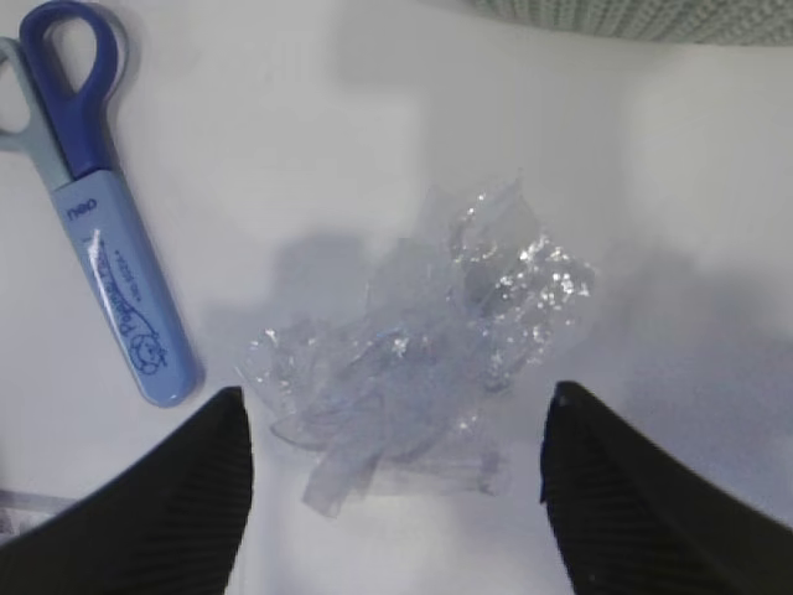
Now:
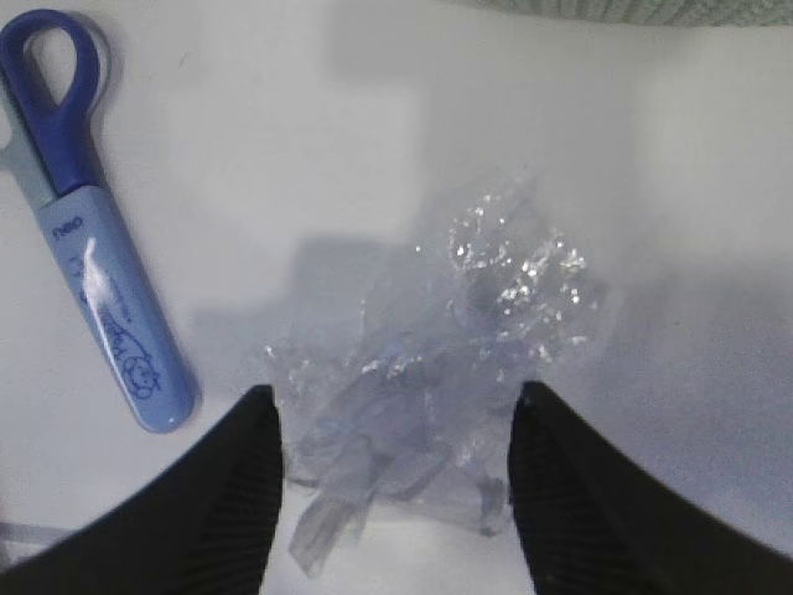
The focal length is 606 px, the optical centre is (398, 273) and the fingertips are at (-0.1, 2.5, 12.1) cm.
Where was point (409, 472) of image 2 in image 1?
[412, 438]
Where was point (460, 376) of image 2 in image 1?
[458, 354]
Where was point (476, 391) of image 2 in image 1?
[474, 368]
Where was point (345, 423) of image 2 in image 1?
[350, 392]
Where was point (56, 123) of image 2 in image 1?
[74, 109]
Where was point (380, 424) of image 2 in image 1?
[384, 394]
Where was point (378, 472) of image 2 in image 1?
[380, 440]
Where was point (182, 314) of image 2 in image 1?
[189, 296]
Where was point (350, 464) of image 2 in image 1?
[355, 429]
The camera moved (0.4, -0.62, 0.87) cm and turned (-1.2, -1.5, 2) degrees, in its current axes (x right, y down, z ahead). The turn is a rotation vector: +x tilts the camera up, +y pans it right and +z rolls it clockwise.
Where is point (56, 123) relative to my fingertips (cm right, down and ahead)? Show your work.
Same point in image 1: (74, 109)
Lens distortion: small
Without the rotation = (74, 109) rotated by (1.2, 1.5, -2) degrees = (87, 109)
Shift in x = 87 - 56 = 31 px
Pixels from centre = 87 - 398 = -311 px
Depth = (focal length · move right - pixels from centre · move ahead) / shift = (606 · 0.4 - (-311) · 0.87) / 31 = (242.4 - (-270.57)) / 31 = 512.97 / 31 = 16.5 cm
Right of the camera = (x - centre x) · depth / focal length = (56 - 398) · 16.5 / 606 = -9.3 cm
Down from the camera = (y - centre y) · depth / focal length = (123 - 273) · 16.5 / 606 = -4.1 cm
Offset = (right, down, depth) - fingertips = (-9.3, -4.1, 16.5) - (-0.1, 2.5, 12.1) = (-9.2, -6.6, 4.4) cm
Between the fingers? no
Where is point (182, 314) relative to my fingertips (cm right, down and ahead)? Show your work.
Same point in image 1: (189, 296)
Lens distortion: small
Without the rotation = (189, 296) rotated by (1.2, 1.5, -2) degrees = (207, 290)
Shift in x = 207 - 182 = 25 px
Pixels from centre = 207 - 398 = -191 px
Depth = (focal length · move right - pixels from centre · move ahead) / shift = (606 · 0.4 - (-191) · 0.87) / 25 = (242.4 - (-166.17)) / 25 = 408.57 / 25 = 16.3 cm
Right of the camera = (x - centre x) · depth / focal length = (182 - 398) · 16.3 / 606 = -5.8 cm
Down from the camera = (y - centre y) · depth / focal length = (314 - 273) · 16.3 / 606 = 1.1 cm
Offset = (right, down, depth) - fingertips = (-5.8, 1.1, 16.3) - (-0.1, 2.5, 12.1) = (-5.7, -1.4, 4.2) cm
Between the fingers? no
